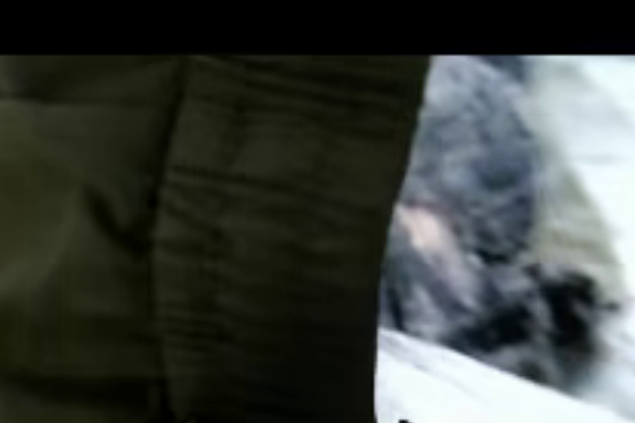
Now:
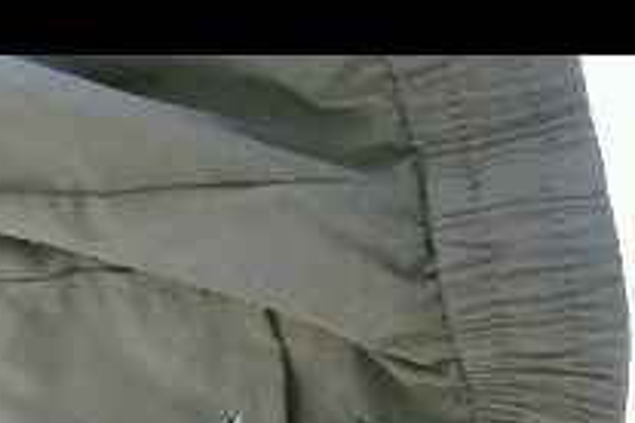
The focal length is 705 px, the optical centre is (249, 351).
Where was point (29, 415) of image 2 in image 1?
out of view
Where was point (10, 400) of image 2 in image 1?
out of view
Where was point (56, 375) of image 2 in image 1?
out of view
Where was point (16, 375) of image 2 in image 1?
out of view
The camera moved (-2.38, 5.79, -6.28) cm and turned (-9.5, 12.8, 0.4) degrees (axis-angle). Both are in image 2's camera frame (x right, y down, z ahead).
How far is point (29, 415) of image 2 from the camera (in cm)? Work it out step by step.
In image 1: out of view, so can't triangulate
Estimated depth ≈ 28.0 cm
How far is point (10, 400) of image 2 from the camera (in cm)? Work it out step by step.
In image 1: out of view, so can't triangulate
Estimated depth ≈ 28.1 cm
